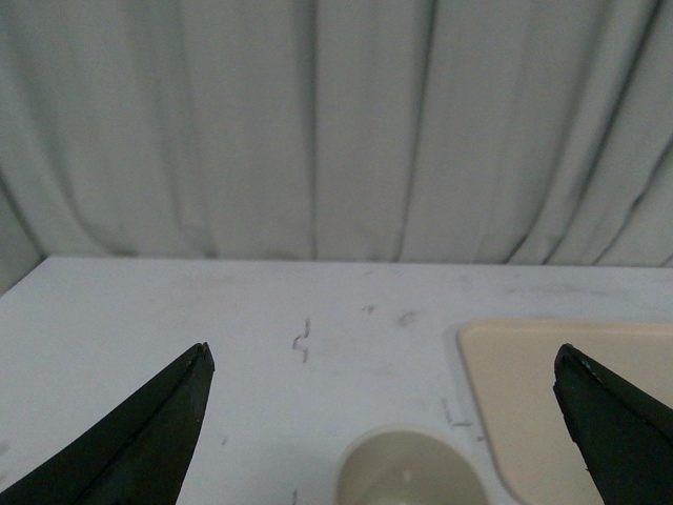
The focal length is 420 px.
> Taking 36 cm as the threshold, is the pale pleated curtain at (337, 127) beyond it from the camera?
yes
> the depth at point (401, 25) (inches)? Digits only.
16.2
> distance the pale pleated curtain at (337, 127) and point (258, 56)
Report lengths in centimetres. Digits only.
11.0
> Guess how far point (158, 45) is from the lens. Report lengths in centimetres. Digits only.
44.0
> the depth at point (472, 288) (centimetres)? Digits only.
56.5
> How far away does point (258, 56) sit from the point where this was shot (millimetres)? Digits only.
433
